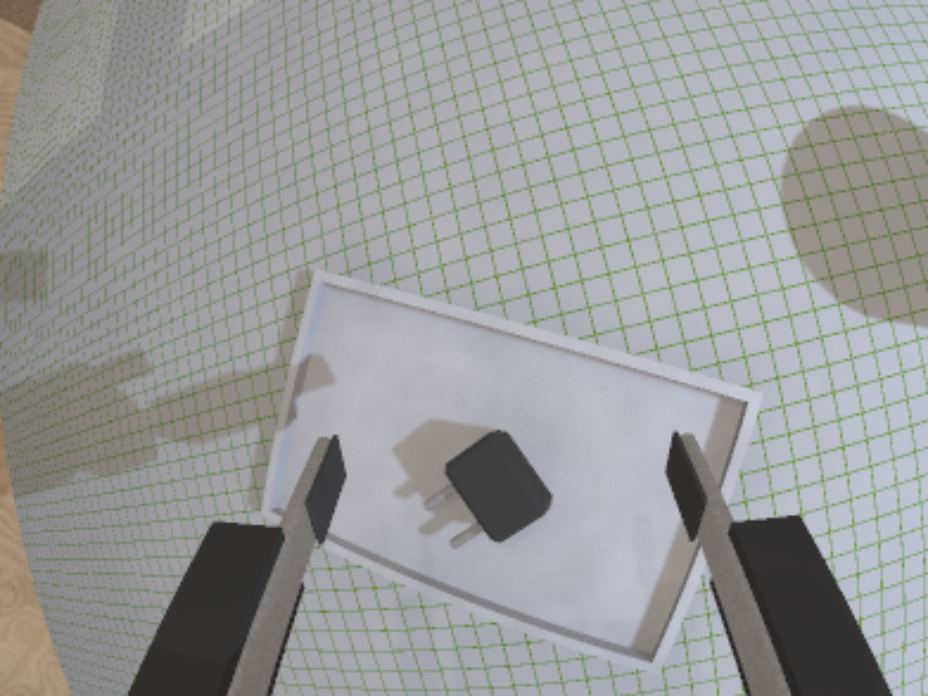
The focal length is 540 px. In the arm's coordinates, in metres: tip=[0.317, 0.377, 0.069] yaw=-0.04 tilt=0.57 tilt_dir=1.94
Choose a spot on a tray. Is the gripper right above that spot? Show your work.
Tray: pixel (563, 424)
Spot straight below the gripper: (567, 420)
Gap right in the picture ≈ -0.002 m
Gap up in the picture ≈ -0.001 m
Picture right, in the arm's axes = (cos(yaw), sin(yaw)) = (cos(-0.04), sin(-0.04)) = (0.999, -0.040)
Picture up, in the arm's axes = (-sin(yaw), cos(yaw)) = (0.040, 0.999)
Move = gap right * picture right + gap up * picture up = -0.002 * (0.999, -0.040) + (-0.001) * (0.040, 0.999) = (-0.002, -0.001) m
New position = tip + move = (0.317, 0.377) + (-0.002, -0.001) = (0.315, 0.376) m
Distance to move = sqrt((-0.002)^2 + (-0.001)^2) = 0.002 m
Lined up (within 0.02 m)? 0.002 < 0.02, so yes
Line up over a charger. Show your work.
Charger: pixel (494, 488)
Spot straight below the gripper: (567, 420)
Gap right in the picture ≈ -0.024 m
Gap up in the picture ≈ -0.023 m
Picture right, in the arm's axes = (cos(yaw), sin(yaw)) = (cos(-0.04), sin(-0.04)) = (0.999, -0.040)
Picture up, in the arm's axes = (-sin(yaw), cos(yaw)) = (0.040, 0.999)
Move = gap right * picture right + gap up * picture up = -0.024 * (0.999, -0.040) + (-0.023) * (0.040, 0.999) = (-0.025, -0.022) m
New position = tip + move = (0.317, 0.377) + (-0.025, -0.022) = (0.292, 0.355) m
Distance to move = sqrt((-0.025)^2 + (-0.022)^2) = 0.033 m
Lined up already (within 0.02 m)? 0.033 >= 0.02, so no
